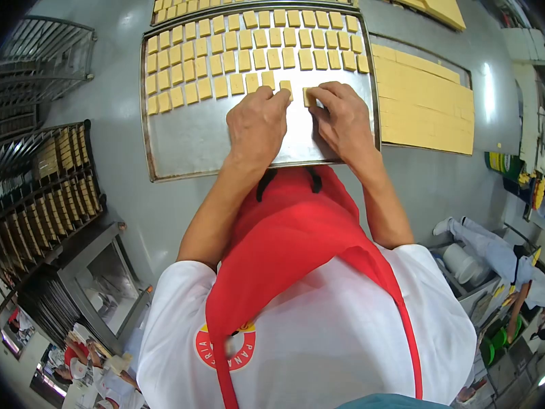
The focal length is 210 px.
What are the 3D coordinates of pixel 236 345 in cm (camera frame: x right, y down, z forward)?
(-3.6, 13.5, 16.6)

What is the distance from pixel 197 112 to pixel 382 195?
13.51 inches

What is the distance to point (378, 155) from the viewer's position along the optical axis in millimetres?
290

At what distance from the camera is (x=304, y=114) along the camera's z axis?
33.9 centimetres

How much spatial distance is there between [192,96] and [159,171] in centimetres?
16.0

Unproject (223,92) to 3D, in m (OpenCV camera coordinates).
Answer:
(-0.086, -0.192, 0.316)

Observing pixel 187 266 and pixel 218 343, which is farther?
pixel 187 266

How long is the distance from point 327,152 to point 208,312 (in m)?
0.317

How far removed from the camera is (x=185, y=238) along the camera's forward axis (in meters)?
0.346

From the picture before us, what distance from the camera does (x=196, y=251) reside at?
0.337 metres

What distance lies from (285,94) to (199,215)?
0.773ft

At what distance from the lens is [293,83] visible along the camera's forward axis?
31.9 cm

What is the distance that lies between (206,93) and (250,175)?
174 millimetres

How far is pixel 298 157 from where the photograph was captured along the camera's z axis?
0.368m

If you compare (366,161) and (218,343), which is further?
(366,161)

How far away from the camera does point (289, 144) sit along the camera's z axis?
0.361 meters

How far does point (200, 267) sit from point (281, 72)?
343 millimetres

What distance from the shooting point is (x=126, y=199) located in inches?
54.07

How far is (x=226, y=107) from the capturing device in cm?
32.8

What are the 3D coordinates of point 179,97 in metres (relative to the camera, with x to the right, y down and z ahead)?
(-0.166, -0.191, 0.313)
